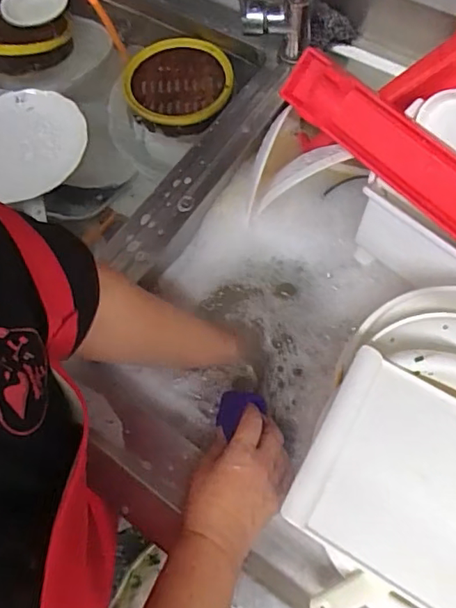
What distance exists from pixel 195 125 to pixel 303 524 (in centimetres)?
53.1

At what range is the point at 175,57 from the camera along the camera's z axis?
82.7 cm

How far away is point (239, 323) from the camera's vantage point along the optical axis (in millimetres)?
674

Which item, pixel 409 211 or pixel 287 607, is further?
pixel 409 211

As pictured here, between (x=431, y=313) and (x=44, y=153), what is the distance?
0.56 meters

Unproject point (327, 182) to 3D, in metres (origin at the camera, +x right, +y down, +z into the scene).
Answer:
(0.135, -0.165, 0.733)

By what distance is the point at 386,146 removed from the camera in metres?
0.62

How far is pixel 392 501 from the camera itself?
510mm

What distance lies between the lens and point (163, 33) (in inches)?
33.40

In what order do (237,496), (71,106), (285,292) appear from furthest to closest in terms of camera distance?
(71,106) → (285,292) → (237,496)

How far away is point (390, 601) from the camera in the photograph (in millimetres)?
482

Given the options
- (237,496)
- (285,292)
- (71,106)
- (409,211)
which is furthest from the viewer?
(71,106)

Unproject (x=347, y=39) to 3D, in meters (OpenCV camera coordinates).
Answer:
(0.167, -0.369, 0.735)

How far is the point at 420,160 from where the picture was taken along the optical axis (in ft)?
1.99

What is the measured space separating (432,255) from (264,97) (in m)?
0.31

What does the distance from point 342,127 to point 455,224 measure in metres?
0.17

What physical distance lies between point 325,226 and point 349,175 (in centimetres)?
9.0

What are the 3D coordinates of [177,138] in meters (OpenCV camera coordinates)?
(-0.075, -0.246, 0.790)

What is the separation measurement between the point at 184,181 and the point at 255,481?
364 mm

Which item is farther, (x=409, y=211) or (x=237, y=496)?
(x=409, y=211)

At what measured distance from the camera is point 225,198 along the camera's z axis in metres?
0.72

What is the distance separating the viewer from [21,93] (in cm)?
78.1

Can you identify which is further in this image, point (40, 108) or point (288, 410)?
point (40, 108)
